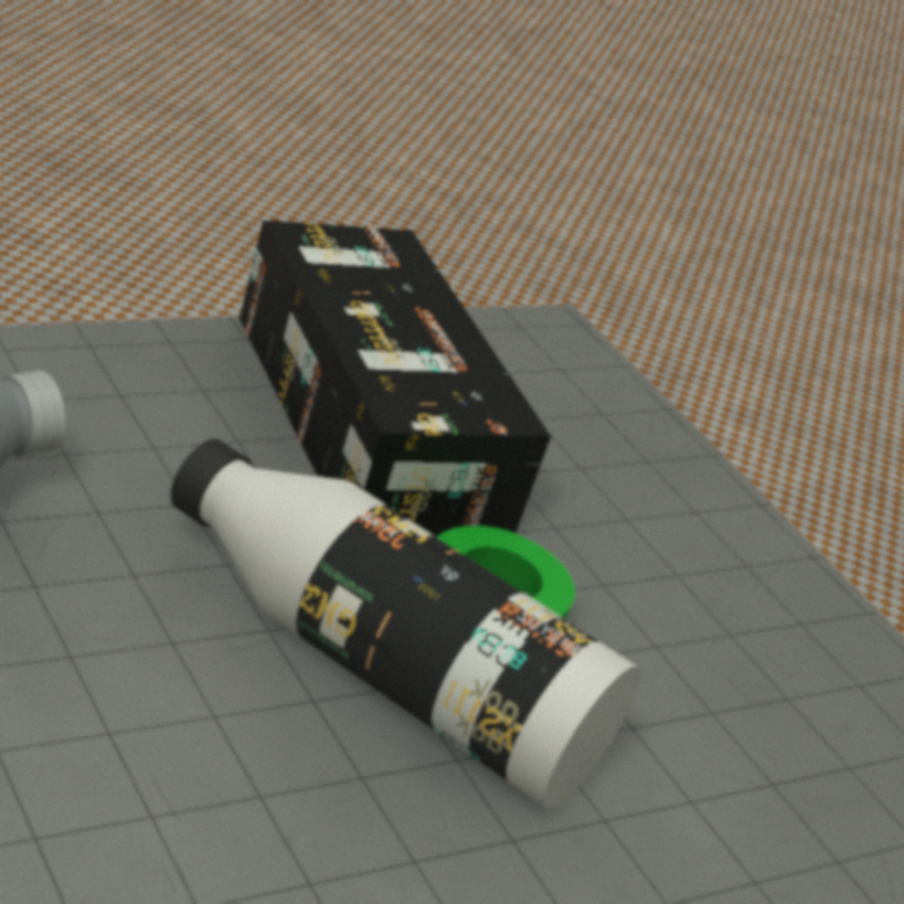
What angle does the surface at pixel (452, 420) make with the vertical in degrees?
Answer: 90 degrees.
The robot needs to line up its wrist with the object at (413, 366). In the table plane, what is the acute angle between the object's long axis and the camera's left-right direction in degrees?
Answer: 69 degrees.
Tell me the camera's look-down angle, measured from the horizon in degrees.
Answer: 31 degrees.
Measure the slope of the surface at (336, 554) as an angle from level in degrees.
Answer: 44 degrees.
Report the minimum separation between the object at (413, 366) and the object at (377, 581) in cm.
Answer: 2.5 centimetres.
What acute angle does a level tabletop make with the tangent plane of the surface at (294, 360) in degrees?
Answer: 90 degrees.
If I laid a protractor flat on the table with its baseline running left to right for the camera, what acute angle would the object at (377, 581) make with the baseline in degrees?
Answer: 34 degrees.
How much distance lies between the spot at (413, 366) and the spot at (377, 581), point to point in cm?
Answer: 14.1 centimetres.
